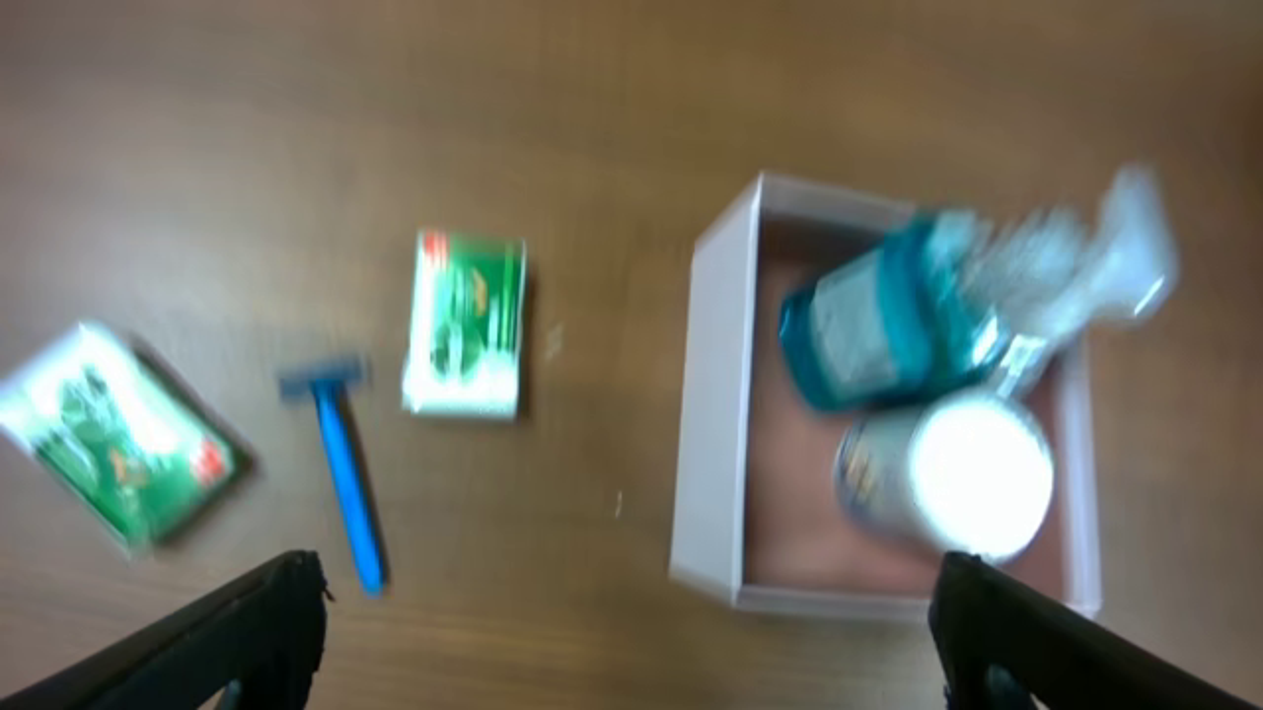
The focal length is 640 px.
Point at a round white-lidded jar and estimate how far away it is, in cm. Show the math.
Location: (944, 464)
Opposite edges: (921, 539), (975, 389)
Size in pixels = sqrt((975 - 921)^2 + (539 - 389)^2) = 159 px
Actual size ≈ 8.1 cm
Depth = focal length * actual size / size in pixels = 640 * 8.1 / 159 = 32.6 cm
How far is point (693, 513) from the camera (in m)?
0.328
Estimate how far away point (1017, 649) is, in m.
0.074
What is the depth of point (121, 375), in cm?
29.1
